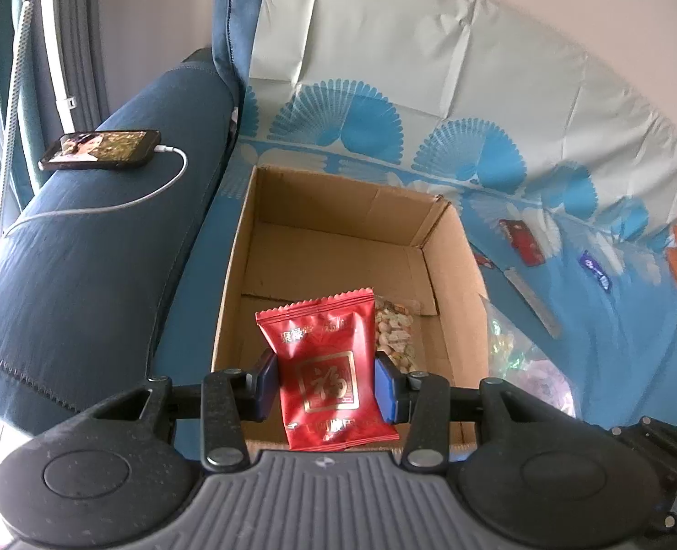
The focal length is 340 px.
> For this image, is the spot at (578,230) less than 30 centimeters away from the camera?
no
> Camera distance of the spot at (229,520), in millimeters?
42
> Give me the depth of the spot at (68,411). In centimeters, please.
19.2
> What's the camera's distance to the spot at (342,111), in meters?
0.624
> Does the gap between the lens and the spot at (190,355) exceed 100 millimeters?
yes
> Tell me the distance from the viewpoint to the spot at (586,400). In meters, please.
0.446
